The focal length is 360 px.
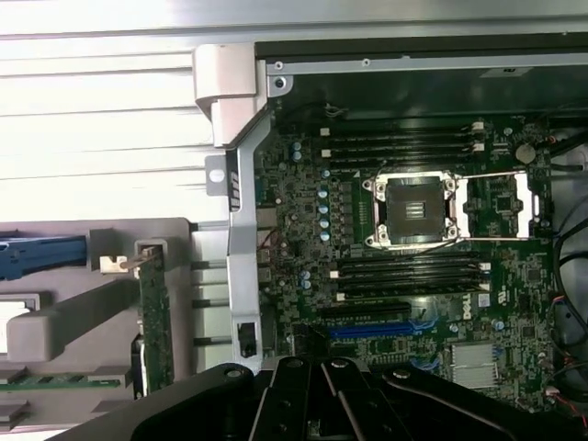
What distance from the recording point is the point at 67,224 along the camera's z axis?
361 mm

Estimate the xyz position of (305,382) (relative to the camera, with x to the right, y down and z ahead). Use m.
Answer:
(0.003, 0.042, 0.095)

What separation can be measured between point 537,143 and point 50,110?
1.625 feet

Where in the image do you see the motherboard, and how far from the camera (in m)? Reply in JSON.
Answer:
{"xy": [303, 211], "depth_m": 0.355}

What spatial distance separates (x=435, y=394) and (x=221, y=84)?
0.593 ft

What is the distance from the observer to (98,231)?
1.112 feet

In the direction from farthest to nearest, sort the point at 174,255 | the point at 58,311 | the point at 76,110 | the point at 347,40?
the point at 76,110
the point at 174,255
the point at 58,311
the point at 347,40

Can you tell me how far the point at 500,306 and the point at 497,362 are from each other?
0.058 m

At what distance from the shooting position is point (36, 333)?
0.225 metres

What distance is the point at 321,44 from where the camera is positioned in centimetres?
20.2

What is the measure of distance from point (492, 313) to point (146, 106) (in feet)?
1.347

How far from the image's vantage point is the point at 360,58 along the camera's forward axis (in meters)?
0.204

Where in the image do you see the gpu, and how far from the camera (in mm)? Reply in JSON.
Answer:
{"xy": [154, 317], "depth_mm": 310}

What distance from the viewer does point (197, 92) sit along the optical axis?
0.673ft

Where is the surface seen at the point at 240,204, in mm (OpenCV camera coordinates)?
(-32, -12, 219)

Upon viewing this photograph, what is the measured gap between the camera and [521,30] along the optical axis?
1.206ft

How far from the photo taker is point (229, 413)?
0.095 metres

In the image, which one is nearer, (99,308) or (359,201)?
(99,308)
